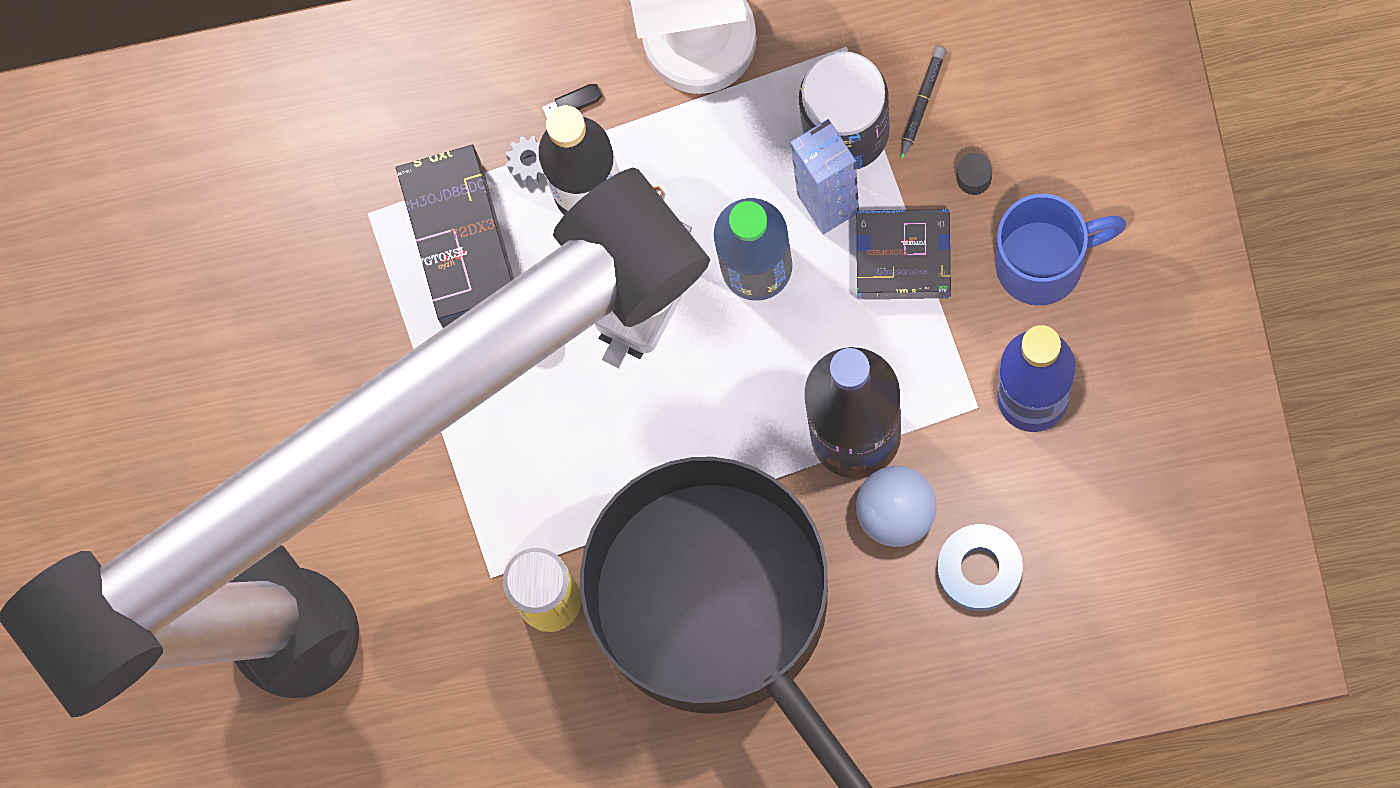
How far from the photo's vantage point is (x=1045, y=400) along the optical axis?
3244 mm

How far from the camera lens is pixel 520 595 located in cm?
324.6

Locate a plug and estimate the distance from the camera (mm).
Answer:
(576,98), 3444 mm

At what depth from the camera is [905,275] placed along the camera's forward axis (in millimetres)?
3381

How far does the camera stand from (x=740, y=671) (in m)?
3.35

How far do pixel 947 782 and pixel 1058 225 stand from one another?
0.87 meters

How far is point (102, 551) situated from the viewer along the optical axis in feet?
11.18

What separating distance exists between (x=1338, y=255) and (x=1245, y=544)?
0.88 m

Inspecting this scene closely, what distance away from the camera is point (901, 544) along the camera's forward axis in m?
3.33

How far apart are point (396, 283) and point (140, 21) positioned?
603 millimetres

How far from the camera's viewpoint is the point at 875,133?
333.7 centimetres

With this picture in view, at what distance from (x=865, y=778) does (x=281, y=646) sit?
47.5 centimetres

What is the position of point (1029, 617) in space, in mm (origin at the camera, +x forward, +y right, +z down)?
(3355, 273, 185)

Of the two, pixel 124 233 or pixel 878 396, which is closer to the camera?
pixel 878 396

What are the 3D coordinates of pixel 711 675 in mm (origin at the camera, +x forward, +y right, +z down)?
(3355, 10, 233)

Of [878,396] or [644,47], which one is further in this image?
[644,47]

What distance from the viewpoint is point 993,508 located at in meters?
3.37
